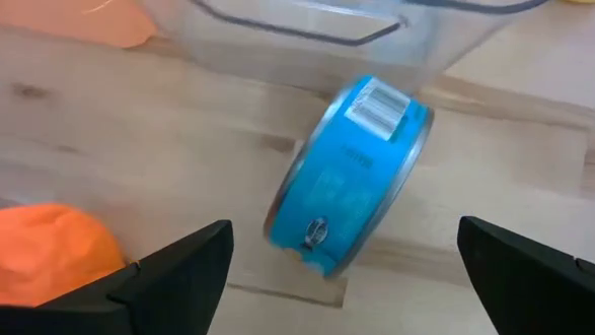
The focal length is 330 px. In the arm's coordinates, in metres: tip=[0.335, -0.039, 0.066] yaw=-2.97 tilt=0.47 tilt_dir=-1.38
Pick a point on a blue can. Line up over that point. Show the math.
Blue can: at (345, 173)
Spot straight below the gripper: (353, 236)
Offset right in the picture ≈ -0.003 m
Offset up in the picture ≈ 0.020 m
Picture right, in the arm's axes = (cos(yaw), sin(yaw)) = (cos(-2.97), sin(-2.97)) = (-0.985, -0.171)
Picture up, in the arm's axes = (-sin(yaw), cos(yaw)) = (0.171, -0.985)
Move = offset right * picture right + offset up * picture up = -0.003 * (-0.985, -0.171) + 0.020 * (0.171, -0.985) = (0.006, -0.019) m
New position = tip + move = (0.335, -0.039) + (0.006, -0.019) = (0.341, -0.058) m
Distance to move = sqrt(0.006^2 + (-0.019)^2) = 0.01992 m
Already lined up (within 0.02 m)? 0.01992 < 0.02, so yes
